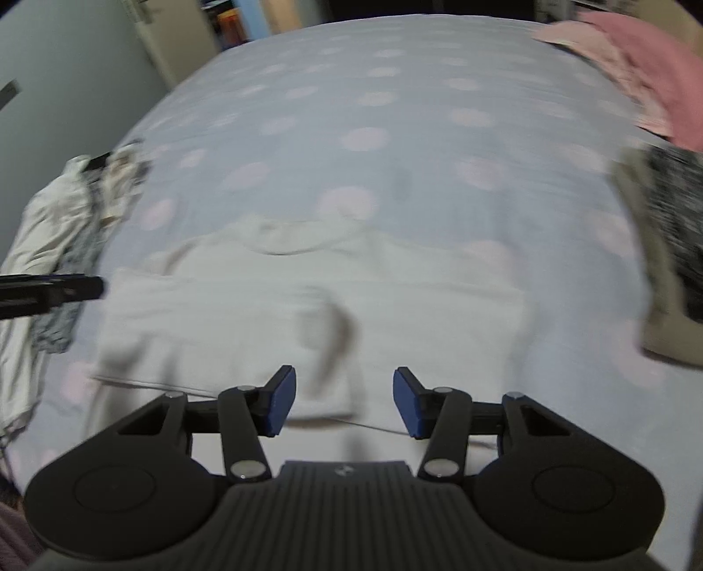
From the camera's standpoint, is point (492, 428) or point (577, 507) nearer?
point (577, 507)

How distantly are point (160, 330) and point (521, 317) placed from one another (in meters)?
0.380

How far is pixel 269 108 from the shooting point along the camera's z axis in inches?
23.37

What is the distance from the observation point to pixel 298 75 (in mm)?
672

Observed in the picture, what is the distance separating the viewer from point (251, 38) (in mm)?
2521

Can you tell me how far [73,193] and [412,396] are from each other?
2.139 feet

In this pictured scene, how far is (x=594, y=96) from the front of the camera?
0.441m

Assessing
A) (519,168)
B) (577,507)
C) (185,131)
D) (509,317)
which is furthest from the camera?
(185,131)

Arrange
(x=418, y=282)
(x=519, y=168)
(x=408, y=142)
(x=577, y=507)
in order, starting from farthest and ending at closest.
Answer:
(x=408, y=142) > (x=519, y=168) > (x=418, y=282) > (x=577, y=507)

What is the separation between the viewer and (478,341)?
266 millimetres

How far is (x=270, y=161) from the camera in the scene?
47.1 centimetres

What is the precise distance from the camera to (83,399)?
0.319 metres

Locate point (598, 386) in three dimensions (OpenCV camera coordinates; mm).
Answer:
(220, 77, 217)

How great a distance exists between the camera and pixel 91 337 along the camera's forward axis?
369 mm

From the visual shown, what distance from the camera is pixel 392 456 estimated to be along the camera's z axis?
0.233 m

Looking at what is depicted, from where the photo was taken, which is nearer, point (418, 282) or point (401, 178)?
point (418, 282)

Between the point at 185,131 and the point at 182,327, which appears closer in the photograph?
the point at 182,327

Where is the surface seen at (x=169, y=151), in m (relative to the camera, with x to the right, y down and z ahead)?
(-0.395, -0.330, 0.614)

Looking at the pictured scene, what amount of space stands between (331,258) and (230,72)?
37.64 inches

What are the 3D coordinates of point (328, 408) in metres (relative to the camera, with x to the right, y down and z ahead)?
(-0.014, 0.090, 0.260)

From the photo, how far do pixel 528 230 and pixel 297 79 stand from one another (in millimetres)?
648

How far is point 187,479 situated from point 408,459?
0.706 feet

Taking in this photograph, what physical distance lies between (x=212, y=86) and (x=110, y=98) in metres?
1.117
